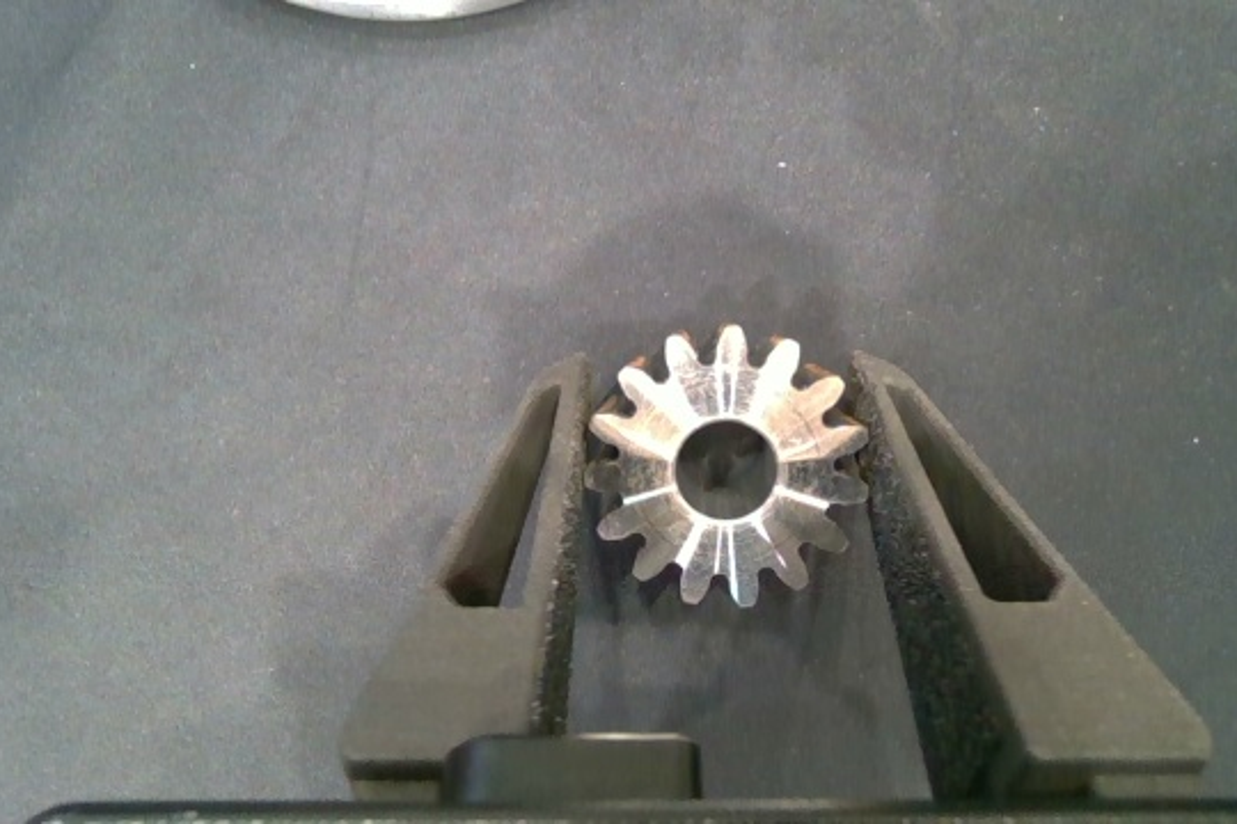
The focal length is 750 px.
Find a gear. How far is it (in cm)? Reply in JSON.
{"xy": [725, 479], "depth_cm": 12.4}
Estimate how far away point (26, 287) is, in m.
0.14
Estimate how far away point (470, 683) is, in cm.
6.8
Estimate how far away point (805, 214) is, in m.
0.13
